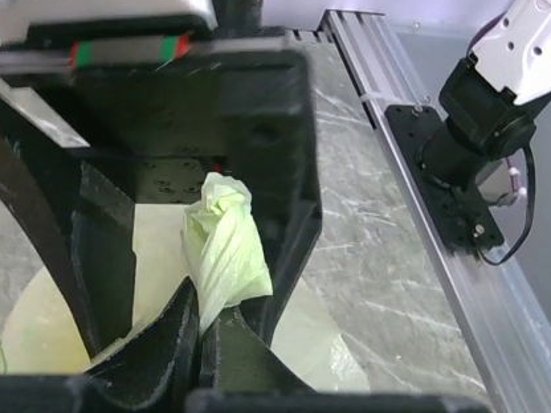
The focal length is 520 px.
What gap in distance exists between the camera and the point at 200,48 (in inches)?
4.91

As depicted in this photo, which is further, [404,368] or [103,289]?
[404,368]

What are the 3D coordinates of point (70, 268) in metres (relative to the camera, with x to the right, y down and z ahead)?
(-0.067, 0.020, 0.163)

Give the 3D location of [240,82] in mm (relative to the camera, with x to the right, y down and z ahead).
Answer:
(-8, -29, 122)

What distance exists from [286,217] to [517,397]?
40.3 centimetres

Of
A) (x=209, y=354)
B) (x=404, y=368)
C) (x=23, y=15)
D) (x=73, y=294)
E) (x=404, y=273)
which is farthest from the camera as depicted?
(x=404, y=273)

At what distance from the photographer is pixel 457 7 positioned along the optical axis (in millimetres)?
800

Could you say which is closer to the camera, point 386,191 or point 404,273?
point 404,273

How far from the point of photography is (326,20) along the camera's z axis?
74.0 cm

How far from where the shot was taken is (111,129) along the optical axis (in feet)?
0.502

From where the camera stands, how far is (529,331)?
0.505 m

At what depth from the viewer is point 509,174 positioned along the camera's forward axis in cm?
62.0

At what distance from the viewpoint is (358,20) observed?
74.6 centimetres

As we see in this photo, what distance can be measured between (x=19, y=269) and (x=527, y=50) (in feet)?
1.444

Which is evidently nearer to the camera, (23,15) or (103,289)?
(23,15)

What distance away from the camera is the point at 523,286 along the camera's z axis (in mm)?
536

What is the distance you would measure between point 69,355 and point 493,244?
1.475 ft

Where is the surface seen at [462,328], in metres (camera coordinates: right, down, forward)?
(0.171, 0.113, 0.487)

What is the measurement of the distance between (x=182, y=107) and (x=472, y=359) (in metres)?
0.421

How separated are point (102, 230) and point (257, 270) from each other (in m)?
0.074

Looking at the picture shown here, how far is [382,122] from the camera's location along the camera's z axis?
62.5 cm

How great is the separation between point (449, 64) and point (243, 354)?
0.735 metres

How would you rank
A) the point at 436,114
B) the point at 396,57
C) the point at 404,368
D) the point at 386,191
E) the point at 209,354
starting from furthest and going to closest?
1. the point at 396,57
2. the point at 436,114
3. the point at 386,191
4. the point at 404,368
5. the point at 209,354
